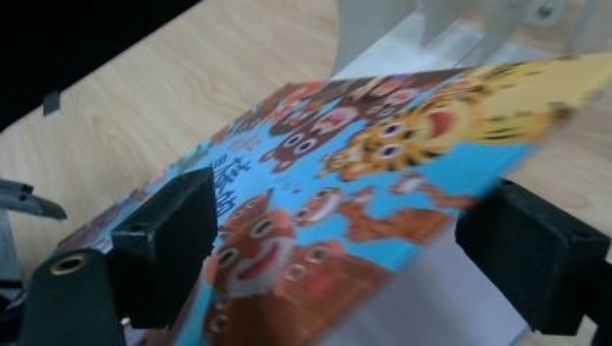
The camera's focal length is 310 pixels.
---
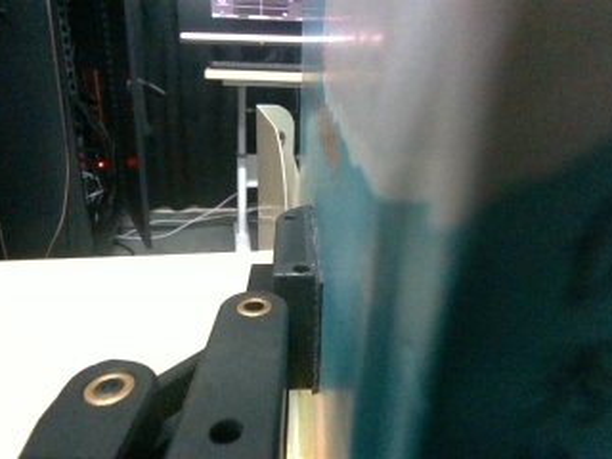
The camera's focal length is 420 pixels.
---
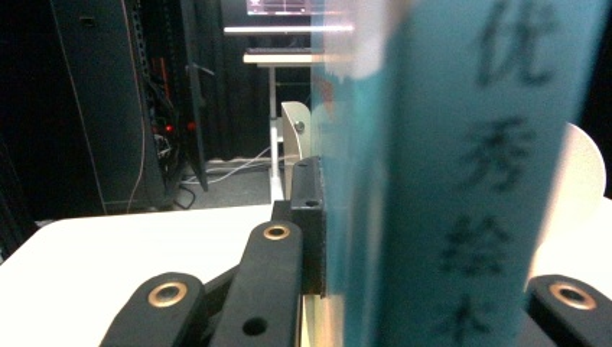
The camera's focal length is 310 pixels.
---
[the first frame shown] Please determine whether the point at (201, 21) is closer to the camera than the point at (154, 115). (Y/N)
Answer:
N
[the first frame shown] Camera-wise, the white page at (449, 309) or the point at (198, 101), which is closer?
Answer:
the white page at (449, 309)
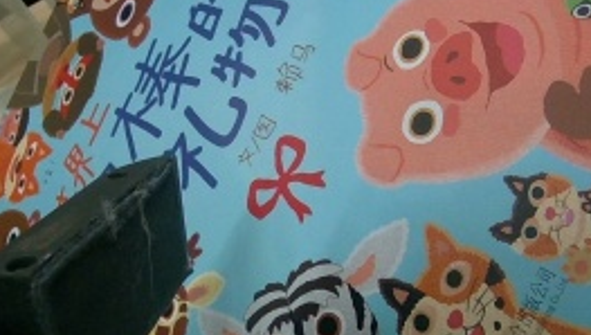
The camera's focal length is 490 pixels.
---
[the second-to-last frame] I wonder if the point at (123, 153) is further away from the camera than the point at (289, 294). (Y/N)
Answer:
Y
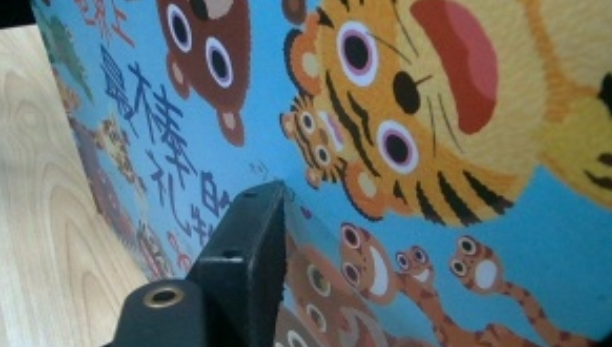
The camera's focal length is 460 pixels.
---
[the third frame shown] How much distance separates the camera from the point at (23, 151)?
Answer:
1190 millimetres
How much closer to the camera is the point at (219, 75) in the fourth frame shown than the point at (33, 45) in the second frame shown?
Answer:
932 millimetres
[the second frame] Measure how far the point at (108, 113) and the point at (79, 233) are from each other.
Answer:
665 millimetres
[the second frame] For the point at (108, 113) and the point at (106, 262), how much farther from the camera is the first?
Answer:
1329 millimetres
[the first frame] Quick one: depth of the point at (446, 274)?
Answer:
189 millimetres
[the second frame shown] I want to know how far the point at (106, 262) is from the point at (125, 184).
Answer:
1388 millimetres
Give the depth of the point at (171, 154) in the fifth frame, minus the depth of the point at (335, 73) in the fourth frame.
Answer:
61 millimetres
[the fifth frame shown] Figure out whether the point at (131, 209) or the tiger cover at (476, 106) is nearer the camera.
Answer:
the tiger cover at (476, 106)
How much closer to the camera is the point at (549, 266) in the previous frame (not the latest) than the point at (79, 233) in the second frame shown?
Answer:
1259 millimetres
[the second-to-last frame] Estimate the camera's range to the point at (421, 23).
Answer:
95 millimetres
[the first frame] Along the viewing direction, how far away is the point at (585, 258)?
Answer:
61 millimetres
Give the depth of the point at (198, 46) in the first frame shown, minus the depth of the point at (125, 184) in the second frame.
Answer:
-1257 millimetres
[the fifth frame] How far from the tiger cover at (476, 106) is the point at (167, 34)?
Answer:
90 millimetres
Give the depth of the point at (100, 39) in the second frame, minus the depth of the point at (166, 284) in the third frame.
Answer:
1571 millimetres
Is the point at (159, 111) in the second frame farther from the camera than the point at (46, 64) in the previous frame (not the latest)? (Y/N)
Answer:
Y
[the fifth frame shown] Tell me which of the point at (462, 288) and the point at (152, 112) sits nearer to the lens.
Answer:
the point at (462, 288)
